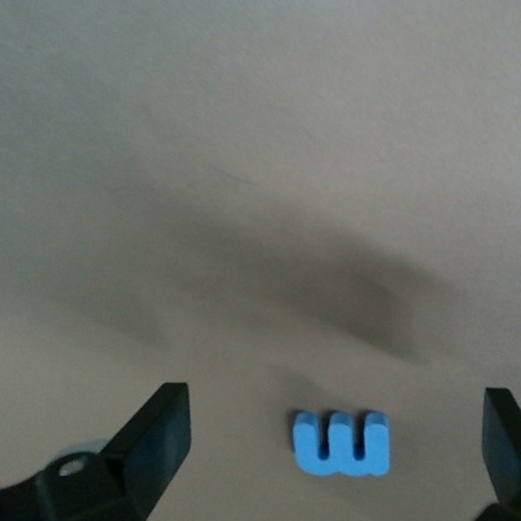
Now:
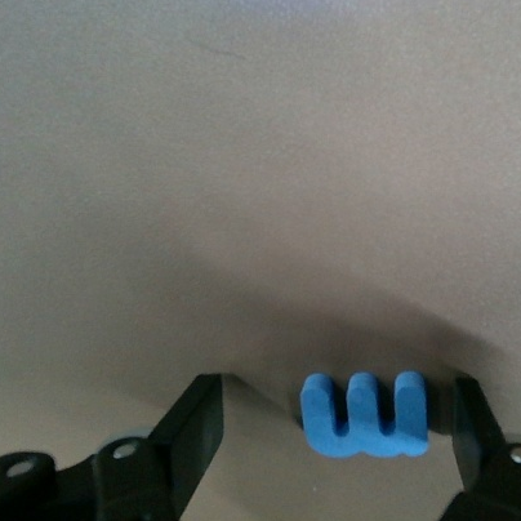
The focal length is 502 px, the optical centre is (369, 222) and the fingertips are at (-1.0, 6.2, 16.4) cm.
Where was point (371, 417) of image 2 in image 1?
[347, 447]
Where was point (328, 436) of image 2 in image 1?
[313, 459]
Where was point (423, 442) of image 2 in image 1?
[385, 465]
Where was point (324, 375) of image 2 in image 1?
[311, 413]
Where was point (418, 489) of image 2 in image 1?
[382, 499]
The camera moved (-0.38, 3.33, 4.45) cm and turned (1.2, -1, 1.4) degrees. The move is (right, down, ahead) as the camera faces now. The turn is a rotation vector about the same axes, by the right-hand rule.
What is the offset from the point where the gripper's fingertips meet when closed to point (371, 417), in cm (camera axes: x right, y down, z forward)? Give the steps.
Same point in image 1: (347, 447)
Lens distortion: small
Corrected for the turn = (347, 447) rotated by (-1.2, 1, -1.4) degrees = (361, 460)
Shift in y = 460 - 417 = 43 px
Pixels from centre = 460 - 222 = 238 px
Depth = (focal length * move down - pixels from centre * move ahead) / shift = (502 * 3.33 - 238 * 4.45) / 43 = (1671.66 - 1059.1) / 43 = 612.56 / 43 = 14.2 cm
Right of the camera = (x - centre x) * depth / focal length = (371 - 369) * 14.2 / 502 = 0.1 cm
Down from the camera = (y - centre y) * depth / focal length = (417 - 222) * 14.2 / 502 = 5.5 cm
From the fingertips = (right, down, depth) - fingertips = (0.1, 5.5, 14.2) - (-1.0, 6.2, 16.4) = (1.1, -0.7, -2.2) cm
Between the fingers? yes
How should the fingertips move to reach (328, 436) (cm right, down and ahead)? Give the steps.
Same point in image 1: (313, 459)
Lens distortion: small
Corrected for the turn = (313, 459) rotated by (-1.2, 1, -1.4) degrees = (327, 473)
Shift in y = 473 - 436 = 37 px
Pixels from centre = 473 - 222 = 251 px
Depth = (focal length * move down - pixels from centre * move ahead) / shift = (502 * 3.33 - 251 * 4.45) / 37 = (1671.66 - 1116.95) / 37 = 554.71 / 37 = 15.0 cm
Right of the camera = (x - centre x) * depth / focal length = (328 - 369) * 15.0 / 502 = -1.2 cm
Down from the camera = (y - centre y) * depth / focal length = (436 - 222) * 15.0 / 502 = 6.4 cm
From the fingertips = (right, down, depth) - fingertips = (-1.2, 6.4, 15.0) - (-1.0, 6.2, 16.4) = (-0.2, 0.2, -1.4) cm
Between the fingers? yes
